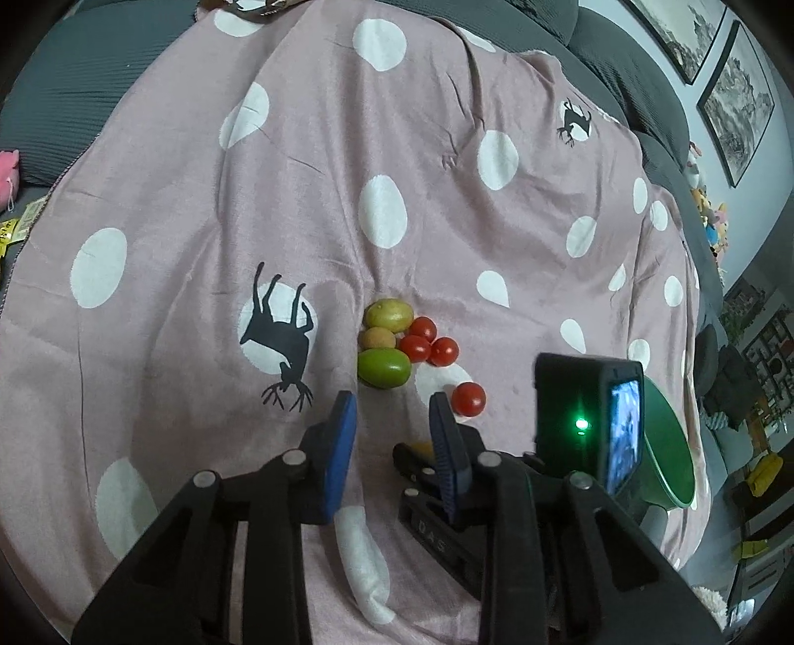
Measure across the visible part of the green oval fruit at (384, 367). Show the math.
Actual size ≈ 3.3 cm
Opposite edges: (384, 348), (384, 389)
Size in pixels = 389 - 348 = 41 px
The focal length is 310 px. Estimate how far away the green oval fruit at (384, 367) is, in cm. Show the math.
Depth = focal length · actual size / size in pixels = 310 · 3.3 / 41 = 25.0 cm
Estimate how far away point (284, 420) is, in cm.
19.2
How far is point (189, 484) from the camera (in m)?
0.061
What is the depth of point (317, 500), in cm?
6.9
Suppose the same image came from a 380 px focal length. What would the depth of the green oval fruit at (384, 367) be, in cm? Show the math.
Depth = focal length · actual size / size in pixels = 380 · 3.3 / 41 = 30.6 cm
